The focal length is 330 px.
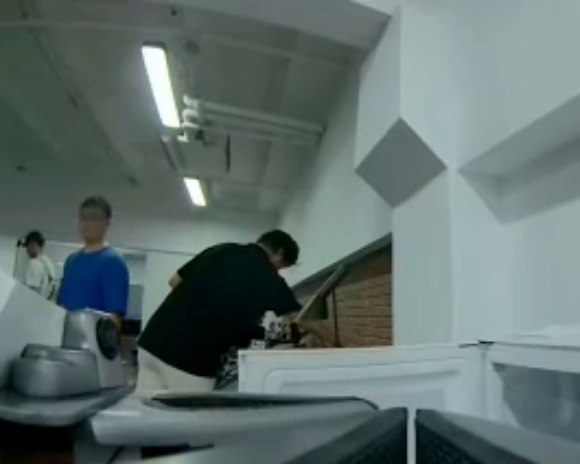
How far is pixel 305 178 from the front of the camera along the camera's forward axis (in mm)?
4024

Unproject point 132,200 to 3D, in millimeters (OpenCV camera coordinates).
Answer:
(-2822, -564, 6161)

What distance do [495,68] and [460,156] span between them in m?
0.270

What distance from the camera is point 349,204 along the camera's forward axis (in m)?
2.172

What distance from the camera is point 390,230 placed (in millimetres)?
1472

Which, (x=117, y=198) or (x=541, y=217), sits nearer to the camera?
(x=541, y=217)

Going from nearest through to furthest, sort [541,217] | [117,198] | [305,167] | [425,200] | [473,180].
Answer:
[541,217]
[473,180]
[425,200]
[305,167]
[117,198]

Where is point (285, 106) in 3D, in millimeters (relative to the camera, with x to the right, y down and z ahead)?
(-92, -1330, 3557)

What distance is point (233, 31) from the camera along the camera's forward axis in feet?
9.060

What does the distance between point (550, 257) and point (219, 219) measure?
5.779 m

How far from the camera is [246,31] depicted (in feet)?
8.982

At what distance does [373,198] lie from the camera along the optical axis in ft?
5.770

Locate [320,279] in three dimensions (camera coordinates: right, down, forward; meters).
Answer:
(0.273, 0.438, 3.115)

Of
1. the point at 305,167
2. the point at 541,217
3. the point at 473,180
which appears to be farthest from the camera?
the point at 305,167

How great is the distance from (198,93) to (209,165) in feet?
4.098

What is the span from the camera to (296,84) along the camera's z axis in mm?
3216

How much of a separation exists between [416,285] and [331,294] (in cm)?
45.2

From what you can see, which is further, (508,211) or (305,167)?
(305,167)

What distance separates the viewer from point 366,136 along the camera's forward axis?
119.2 cm

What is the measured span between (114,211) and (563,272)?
6694 mm

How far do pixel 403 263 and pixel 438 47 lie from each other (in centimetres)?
78.9

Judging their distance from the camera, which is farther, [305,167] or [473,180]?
[305,167]

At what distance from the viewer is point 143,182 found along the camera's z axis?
20.461 ft
